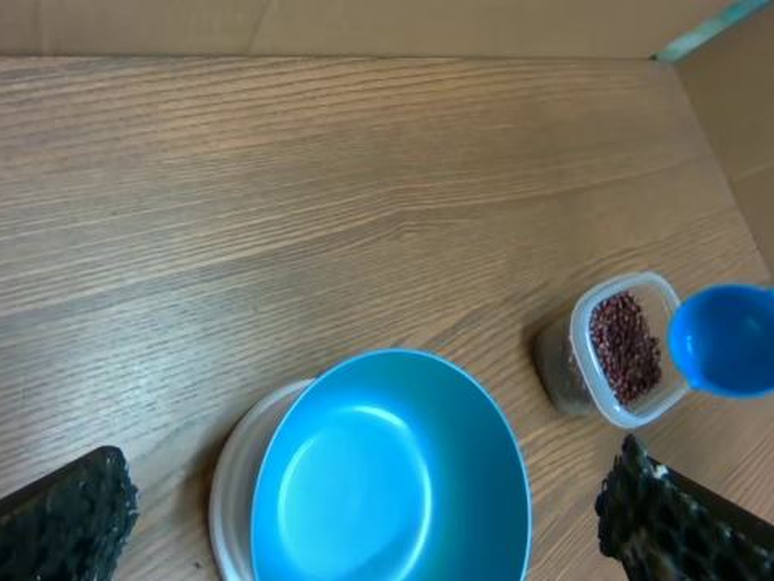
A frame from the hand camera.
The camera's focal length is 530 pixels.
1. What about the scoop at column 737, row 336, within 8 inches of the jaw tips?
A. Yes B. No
B
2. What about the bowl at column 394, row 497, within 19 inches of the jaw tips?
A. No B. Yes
B
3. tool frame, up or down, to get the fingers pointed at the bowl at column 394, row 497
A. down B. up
A
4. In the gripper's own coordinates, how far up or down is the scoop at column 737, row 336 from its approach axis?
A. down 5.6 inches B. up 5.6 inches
A
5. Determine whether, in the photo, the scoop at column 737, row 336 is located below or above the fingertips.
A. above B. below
A
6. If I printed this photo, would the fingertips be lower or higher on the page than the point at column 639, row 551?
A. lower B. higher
B
